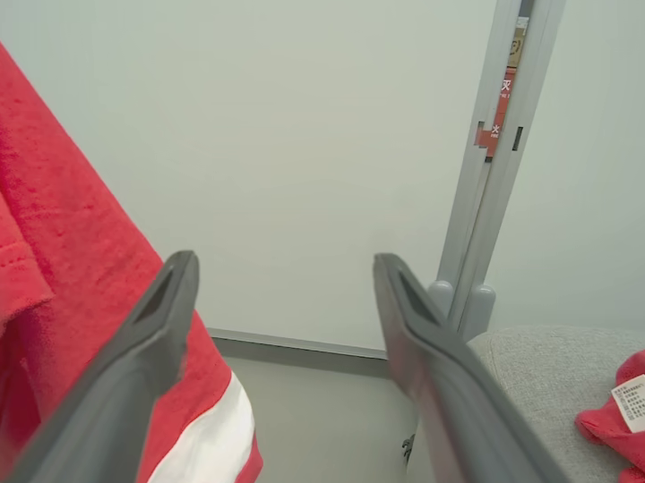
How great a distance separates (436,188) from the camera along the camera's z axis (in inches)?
27.44

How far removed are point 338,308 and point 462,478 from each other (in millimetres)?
732

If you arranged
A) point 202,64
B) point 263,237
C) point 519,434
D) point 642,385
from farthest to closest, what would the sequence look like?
1. point 263,237
2. point 202,64
3. point 642,385
4. point 519,434

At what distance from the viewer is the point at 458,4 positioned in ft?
1.942

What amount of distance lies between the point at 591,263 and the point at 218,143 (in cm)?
61.4

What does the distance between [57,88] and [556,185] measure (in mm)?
782

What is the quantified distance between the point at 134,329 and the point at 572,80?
2.304 ft

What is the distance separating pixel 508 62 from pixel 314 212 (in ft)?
1.138

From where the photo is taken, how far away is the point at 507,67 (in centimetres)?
62.9

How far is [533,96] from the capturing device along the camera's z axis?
637mm

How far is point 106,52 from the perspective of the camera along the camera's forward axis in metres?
0.625

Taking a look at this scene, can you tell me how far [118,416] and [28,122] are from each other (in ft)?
0.373

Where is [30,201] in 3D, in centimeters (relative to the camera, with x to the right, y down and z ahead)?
(-9.4, -1.3, 13.1)

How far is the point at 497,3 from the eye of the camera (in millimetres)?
591

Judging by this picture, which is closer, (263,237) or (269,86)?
(269,86)

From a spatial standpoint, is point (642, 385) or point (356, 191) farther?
point (356, 191)

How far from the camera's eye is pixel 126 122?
66.8 cm

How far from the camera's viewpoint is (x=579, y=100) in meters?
0.636

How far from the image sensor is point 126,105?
657mm

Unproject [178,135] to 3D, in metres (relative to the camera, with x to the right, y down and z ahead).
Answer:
(-0.227, -0.168, 0.674)

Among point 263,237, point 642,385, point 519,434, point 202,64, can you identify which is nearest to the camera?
point 519,434

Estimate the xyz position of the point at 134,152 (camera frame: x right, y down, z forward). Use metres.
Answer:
(-0.307, -0.145, 0.688)

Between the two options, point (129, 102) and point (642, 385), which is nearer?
point (642, 385)
